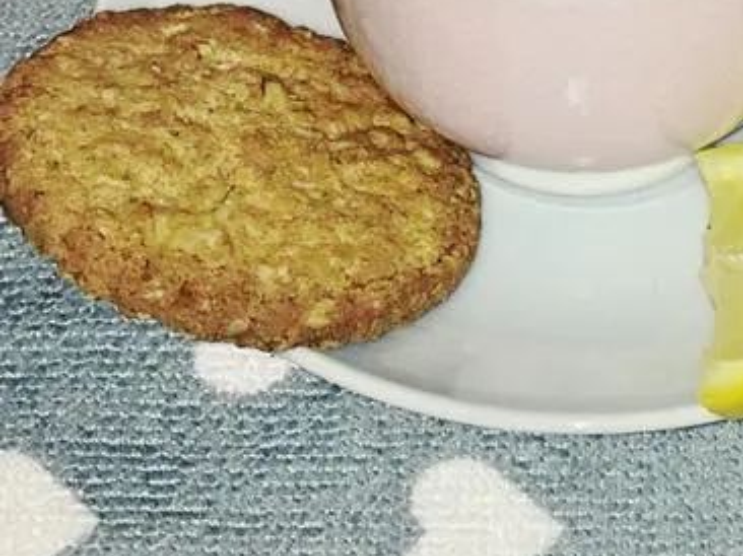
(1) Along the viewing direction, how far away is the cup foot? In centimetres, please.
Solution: 52.5 cm.
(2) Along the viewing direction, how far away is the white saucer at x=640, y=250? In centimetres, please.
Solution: 51.9 cm.
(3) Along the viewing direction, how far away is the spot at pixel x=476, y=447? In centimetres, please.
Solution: 50.5 cm.
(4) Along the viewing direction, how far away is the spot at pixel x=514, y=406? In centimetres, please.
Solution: 48.9 cm.
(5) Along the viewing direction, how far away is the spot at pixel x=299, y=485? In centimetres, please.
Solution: 50.0 cm.
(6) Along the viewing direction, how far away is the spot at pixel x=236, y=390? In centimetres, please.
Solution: 51.1 cm.
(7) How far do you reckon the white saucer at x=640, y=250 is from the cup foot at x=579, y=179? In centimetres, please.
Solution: 1.5 cm.
